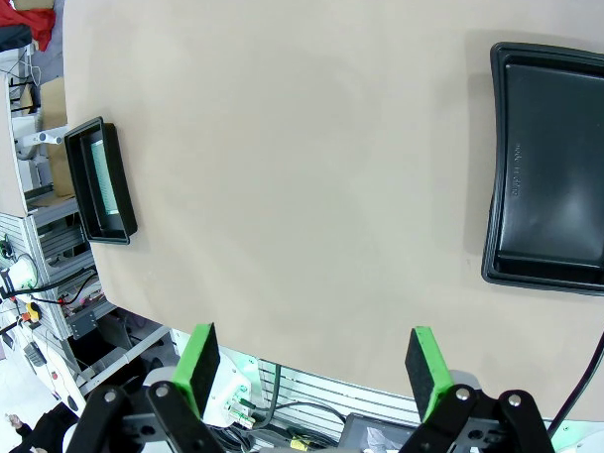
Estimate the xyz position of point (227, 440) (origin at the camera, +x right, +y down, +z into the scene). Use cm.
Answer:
(-20.7, 58.7, 83.5)

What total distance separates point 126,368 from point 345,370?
2.367 m

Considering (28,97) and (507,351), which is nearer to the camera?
(507,351)

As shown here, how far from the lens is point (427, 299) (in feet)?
1.071

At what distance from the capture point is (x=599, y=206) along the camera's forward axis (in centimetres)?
22.3

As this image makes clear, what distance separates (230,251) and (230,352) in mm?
358

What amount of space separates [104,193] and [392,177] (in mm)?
450

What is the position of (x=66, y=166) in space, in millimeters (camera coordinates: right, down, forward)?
(-1164, -305, 1469)

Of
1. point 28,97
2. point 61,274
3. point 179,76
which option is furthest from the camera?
point 28,97

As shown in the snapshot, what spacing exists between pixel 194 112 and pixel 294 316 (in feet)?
0.871

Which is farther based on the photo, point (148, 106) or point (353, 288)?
point (148, 106)

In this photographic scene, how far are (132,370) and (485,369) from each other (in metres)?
2.546

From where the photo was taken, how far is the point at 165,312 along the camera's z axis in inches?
21.10

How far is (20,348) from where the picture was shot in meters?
1.772

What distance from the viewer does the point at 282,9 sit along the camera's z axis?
0.297 meters

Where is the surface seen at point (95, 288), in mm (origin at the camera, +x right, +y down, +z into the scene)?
(-1250, 371, 1872)

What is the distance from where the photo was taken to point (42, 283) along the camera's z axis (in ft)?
4.005

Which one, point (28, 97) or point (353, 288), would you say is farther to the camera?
point (28, 97)

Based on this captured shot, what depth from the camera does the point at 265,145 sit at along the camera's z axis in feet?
1.163

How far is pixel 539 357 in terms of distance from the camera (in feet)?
0.939

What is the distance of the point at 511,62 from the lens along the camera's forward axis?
0.221 m

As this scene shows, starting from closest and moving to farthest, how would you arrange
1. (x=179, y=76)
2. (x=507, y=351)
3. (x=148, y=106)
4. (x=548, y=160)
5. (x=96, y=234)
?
(x=548, y=160) → (x=507, y=351) → (x=179, y=76) → (x=148, y=106) → (x=96, y=234)

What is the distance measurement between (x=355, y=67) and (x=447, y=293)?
0.741ft
